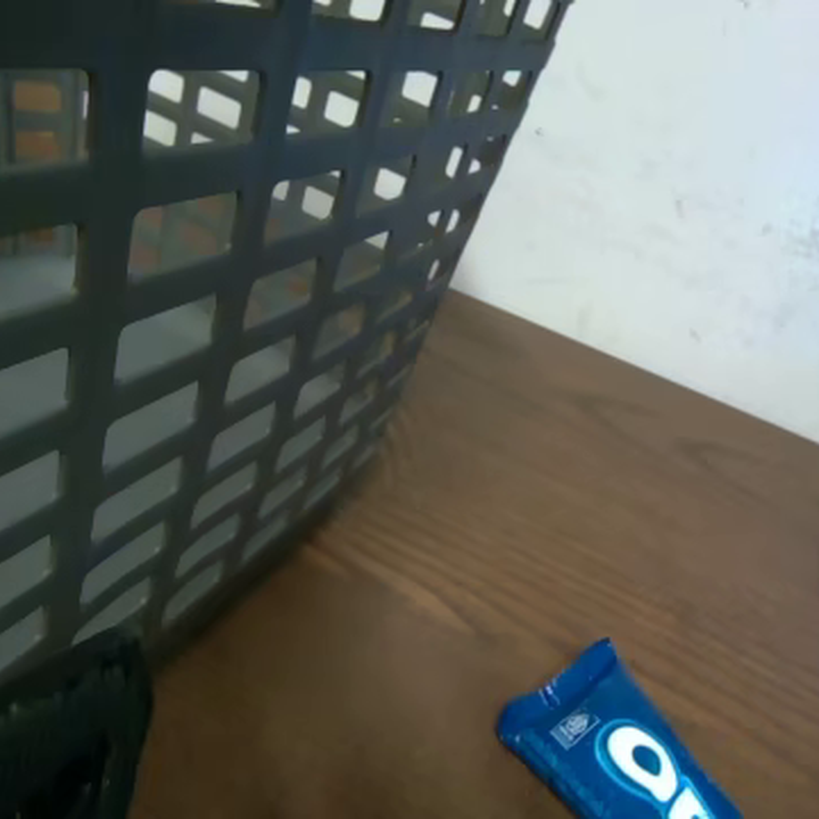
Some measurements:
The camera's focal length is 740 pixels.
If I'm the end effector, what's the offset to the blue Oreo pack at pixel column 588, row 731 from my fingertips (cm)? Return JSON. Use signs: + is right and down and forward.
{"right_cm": 3.6, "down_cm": 15.6, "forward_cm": 12.4}
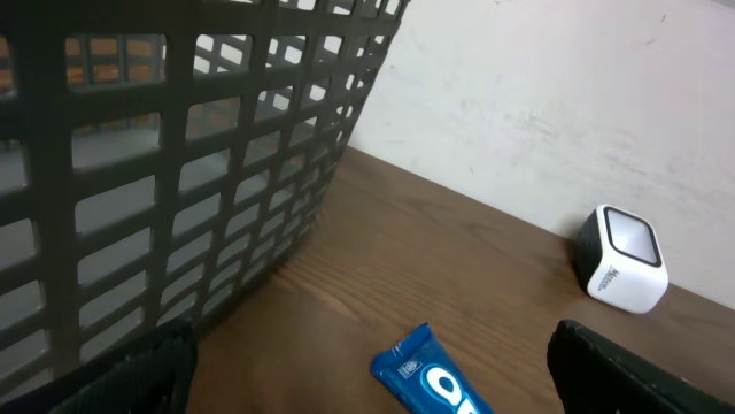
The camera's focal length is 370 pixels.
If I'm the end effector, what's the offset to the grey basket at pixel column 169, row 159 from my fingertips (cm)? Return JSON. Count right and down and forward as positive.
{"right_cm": -6.7, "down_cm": -3.2, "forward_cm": 4.9}
